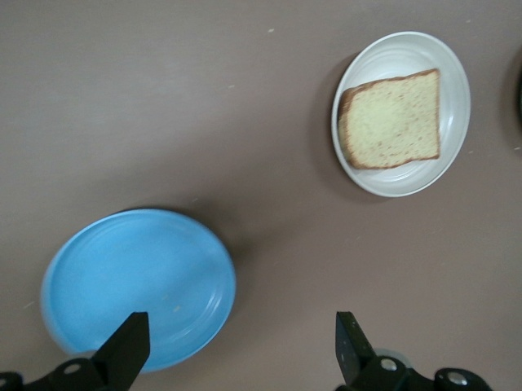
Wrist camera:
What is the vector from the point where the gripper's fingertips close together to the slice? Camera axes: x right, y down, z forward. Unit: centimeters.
(16.5, -16.5, 22.5)
